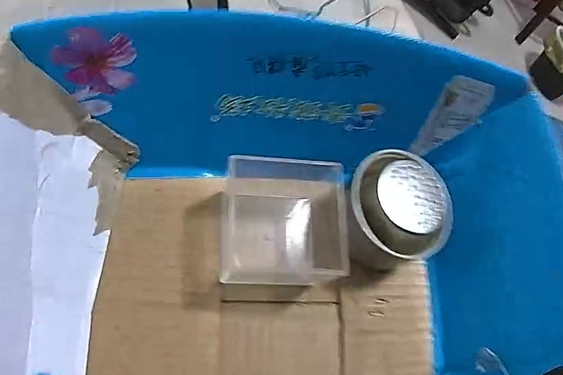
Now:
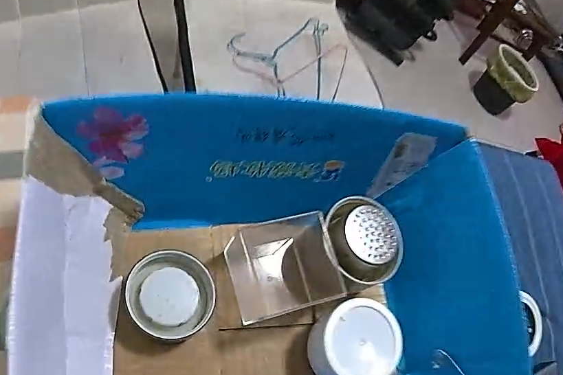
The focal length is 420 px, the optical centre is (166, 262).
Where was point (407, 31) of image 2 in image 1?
[462, 3]
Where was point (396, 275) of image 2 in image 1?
[442, 252]
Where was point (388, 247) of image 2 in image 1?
[432, 213]
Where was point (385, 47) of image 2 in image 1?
[440, 19]
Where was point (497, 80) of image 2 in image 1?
[554, 62]
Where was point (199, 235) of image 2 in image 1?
[205, 186]
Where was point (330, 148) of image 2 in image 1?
[364, 86]
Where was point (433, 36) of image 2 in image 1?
[489, 11]
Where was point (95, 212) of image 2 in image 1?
[78, 154]
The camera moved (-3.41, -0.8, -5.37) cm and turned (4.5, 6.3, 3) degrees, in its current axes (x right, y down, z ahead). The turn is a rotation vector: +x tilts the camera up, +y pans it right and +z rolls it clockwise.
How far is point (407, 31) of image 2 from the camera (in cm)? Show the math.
In image 1: (462, 3)
Lens distortion: too large to triangulate
Depth: about 128.9 cm
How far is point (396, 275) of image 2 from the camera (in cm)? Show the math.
In image 1: (442, 252)
Lens distortion: too large to triangulate
Depth: about 33.4 cm
